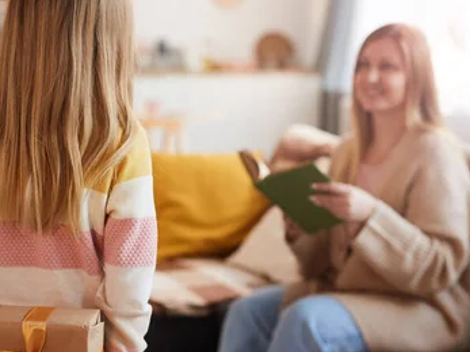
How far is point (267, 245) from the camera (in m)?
3.10
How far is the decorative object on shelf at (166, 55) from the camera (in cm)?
764.8
